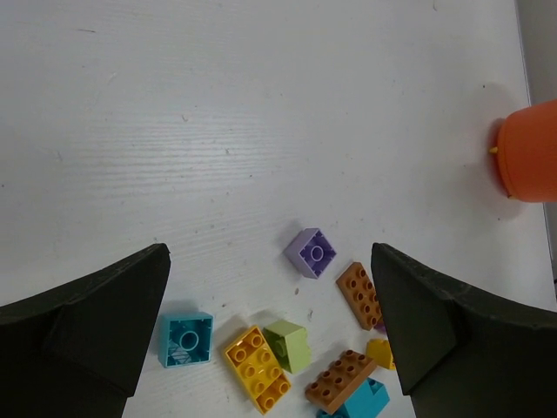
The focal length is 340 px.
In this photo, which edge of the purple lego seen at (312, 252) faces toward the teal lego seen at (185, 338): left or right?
left
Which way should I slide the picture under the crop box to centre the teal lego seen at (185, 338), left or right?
right
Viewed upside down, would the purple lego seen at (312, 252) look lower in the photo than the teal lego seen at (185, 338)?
yes
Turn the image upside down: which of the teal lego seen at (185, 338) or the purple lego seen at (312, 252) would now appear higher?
the teal lego
